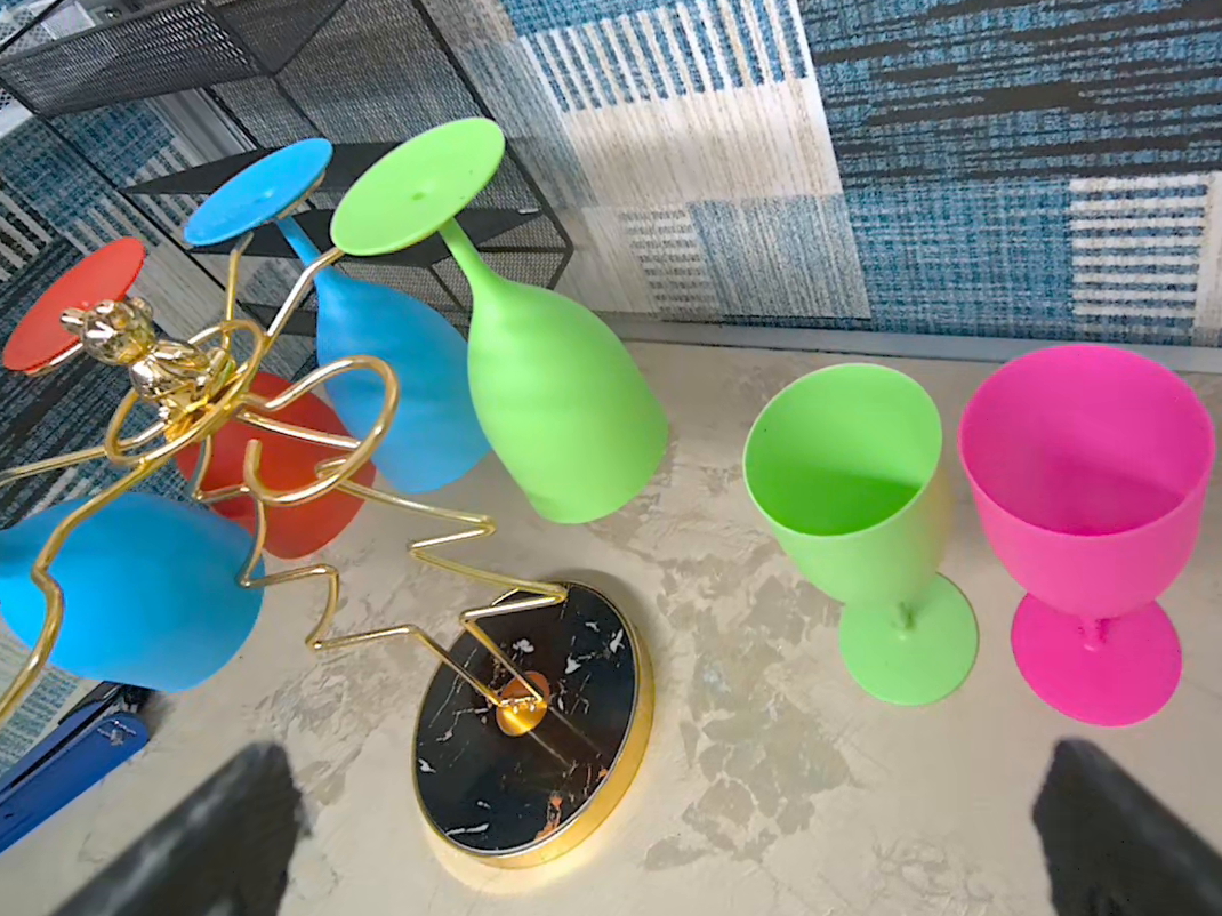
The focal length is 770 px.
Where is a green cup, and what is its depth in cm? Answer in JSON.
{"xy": [852, 495], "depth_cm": 37.8}
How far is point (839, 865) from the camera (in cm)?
37.2
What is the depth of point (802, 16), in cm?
46.3
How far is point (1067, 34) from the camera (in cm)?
40.8
